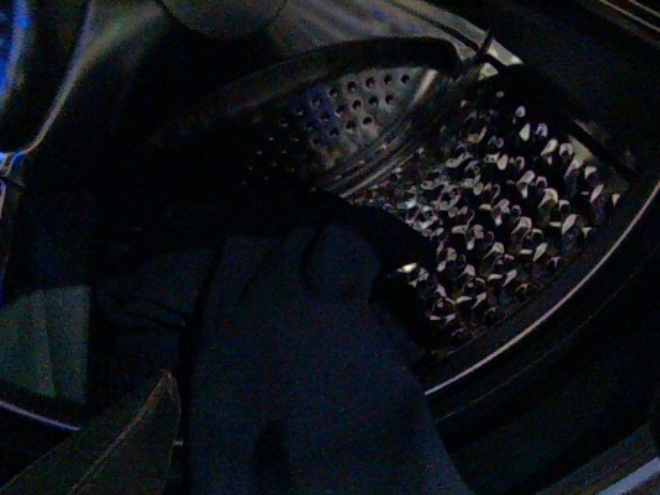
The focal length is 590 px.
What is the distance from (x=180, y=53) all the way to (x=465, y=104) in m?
0.28

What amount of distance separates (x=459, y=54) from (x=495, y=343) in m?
0.39

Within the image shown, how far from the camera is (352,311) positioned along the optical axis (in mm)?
314

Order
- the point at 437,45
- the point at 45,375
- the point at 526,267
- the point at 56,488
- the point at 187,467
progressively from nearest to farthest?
the point at 56,488 → the point at 187,467 → the point at 45,375 → the point at 526,267 → the point at 437,45

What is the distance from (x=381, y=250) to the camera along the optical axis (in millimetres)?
370

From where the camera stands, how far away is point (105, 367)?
38.9cm

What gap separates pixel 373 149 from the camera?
64.8 centimetres

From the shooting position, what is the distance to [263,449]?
10.23 inches

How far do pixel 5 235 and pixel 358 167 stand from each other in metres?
0.35

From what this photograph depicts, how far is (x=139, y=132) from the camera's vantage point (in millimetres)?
546

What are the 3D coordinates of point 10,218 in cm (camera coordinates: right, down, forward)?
(-24.9, -2.2, 46.7)

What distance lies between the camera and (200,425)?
0.27 m

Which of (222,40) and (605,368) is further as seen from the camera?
(222,40)

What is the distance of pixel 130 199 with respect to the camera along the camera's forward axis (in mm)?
538

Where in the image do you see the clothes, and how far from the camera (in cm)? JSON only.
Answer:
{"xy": [313, 470], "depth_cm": 24.7}

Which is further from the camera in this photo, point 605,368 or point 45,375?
point 45,375

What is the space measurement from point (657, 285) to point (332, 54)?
409 millimetres

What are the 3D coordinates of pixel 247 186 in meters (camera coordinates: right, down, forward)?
(-0.086, -0.064, 0.625)
